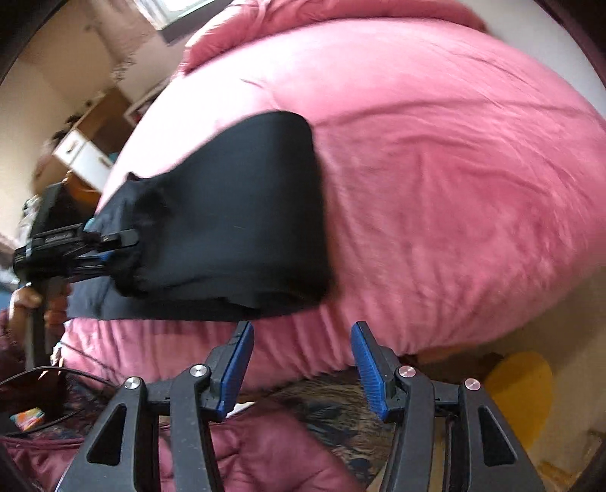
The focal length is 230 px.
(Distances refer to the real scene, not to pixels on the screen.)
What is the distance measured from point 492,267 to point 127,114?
84.78 inches

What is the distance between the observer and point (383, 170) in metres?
0.185

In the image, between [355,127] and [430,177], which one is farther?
[355,127]

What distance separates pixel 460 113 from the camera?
0.619 feet

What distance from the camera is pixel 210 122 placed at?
0.318m

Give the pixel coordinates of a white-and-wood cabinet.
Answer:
[87, 151]

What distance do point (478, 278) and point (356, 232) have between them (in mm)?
100

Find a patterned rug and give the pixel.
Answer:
(341, 412)

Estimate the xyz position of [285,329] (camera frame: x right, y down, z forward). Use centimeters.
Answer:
(-1.2, 5.0, 17.6)

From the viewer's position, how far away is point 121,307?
20.9 centimetres

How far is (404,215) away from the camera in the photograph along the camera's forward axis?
0.164 metres

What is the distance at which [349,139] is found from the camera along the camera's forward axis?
0.690 ft

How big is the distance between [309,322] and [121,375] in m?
0.250

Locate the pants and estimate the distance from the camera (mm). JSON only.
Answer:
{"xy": [235, 226], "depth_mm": 153}

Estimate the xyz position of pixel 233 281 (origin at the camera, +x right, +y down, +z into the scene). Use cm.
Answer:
(-4.3, 1.2, 14.6)

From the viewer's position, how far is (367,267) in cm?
16.1

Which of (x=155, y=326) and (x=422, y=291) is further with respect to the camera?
(x=155, y=326)

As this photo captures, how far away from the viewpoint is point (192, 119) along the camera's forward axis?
1.174 feet

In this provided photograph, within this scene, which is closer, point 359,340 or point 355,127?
point 359,340

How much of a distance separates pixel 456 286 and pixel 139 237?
0.863ft
